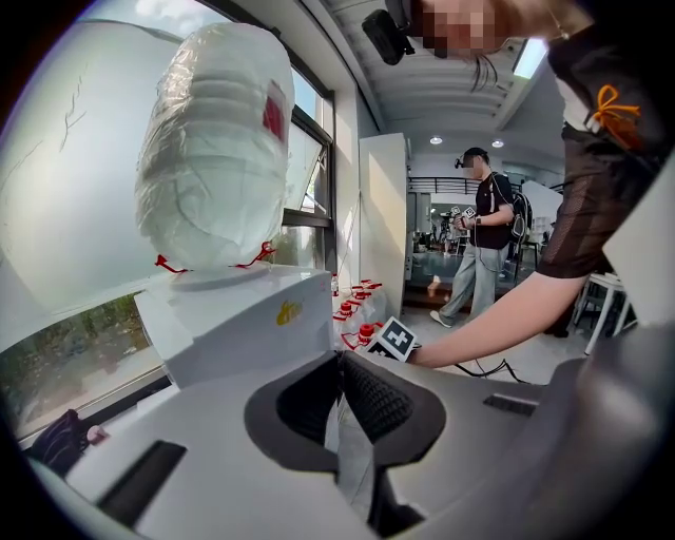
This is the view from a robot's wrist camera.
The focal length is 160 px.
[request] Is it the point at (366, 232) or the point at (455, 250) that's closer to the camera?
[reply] point at (366, 232)
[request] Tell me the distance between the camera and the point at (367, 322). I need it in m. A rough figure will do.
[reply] 1.0
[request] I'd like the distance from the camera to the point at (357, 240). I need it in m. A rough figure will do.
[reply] 1.5
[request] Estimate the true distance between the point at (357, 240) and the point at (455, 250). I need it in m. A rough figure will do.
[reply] 4.5
